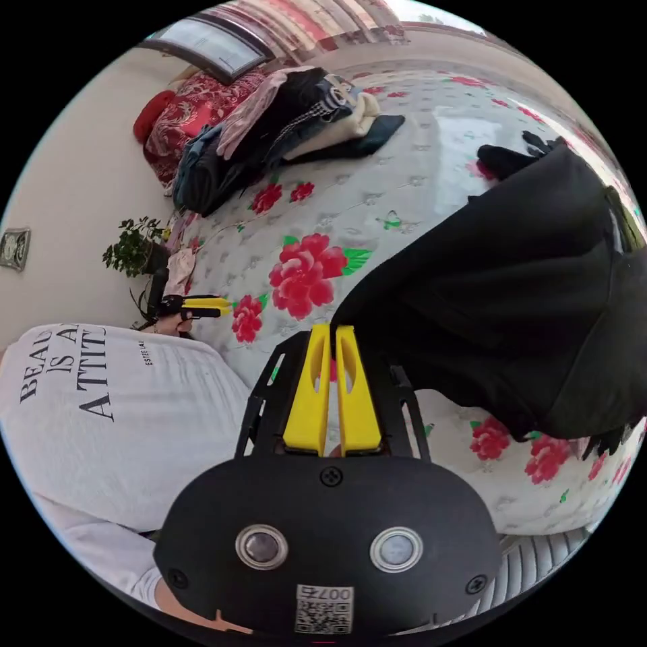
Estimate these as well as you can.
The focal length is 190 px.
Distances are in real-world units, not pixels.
Distance of pixel <201, 292> relative to pixel <480, 441>? Round it. 1.47 metres
Pixel <243, 221> and pixel <271, 319>: which is further from the camera? pixel <243, 221>
Estimate the camera's range to pixel <480, 441>. Round it. 0.36 metres
For pixel <194, 247> and pixel <290, 276>, whose distance to the camera is larger? pixel <194, 247>
Find the distance between pixel <201, 292> and the camera. Round it. 1.03 metres
From this vantage point, how far off is pixel <353, 232>? Round it. 0.60 metres
Please estimate how far pixel <290, 276> lies from pixel <243, 221>. Round it. 0.58 metres
